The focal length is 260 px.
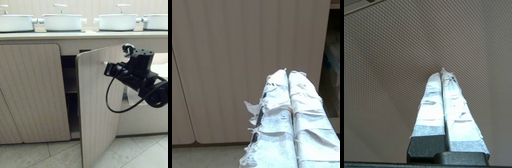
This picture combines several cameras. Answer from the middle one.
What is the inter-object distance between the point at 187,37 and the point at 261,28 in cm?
19.7

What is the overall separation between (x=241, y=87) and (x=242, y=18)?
0.221 m

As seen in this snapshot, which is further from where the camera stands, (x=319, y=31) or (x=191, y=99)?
(x=191, y=99)

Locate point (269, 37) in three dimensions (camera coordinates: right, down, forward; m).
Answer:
(0.037, -0.126, 0.715)

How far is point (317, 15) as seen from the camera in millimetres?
683

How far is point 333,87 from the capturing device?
968mm

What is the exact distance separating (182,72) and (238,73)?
6.25 inches

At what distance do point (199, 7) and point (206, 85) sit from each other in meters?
0.239

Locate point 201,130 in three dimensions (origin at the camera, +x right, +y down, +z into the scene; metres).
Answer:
(-0.191, 0.164, 0.916)

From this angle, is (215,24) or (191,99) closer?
(215,24)

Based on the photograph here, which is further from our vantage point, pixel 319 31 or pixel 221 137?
pixel 221 137

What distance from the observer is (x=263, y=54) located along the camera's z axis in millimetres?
747

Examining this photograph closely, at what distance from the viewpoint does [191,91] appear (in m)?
0.815

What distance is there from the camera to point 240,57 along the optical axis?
2.459 ft

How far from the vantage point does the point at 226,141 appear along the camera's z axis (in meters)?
0.957

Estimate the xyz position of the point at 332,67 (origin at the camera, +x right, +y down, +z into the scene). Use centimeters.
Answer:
(27.0, -5.9, 92.3)

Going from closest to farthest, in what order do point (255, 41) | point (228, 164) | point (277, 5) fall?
point (277, 5) → point (255, 41) → point (228, 164)

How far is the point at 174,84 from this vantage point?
0.796 meters

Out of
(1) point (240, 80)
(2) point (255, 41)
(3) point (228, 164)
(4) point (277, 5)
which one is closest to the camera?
(4) point (277, 5)

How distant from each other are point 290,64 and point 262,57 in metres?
0.086

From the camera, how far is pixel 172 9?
2.175 feet

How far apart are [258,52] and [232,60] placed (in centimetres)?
7.8

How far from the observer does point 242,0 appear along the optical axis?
65.6 cm
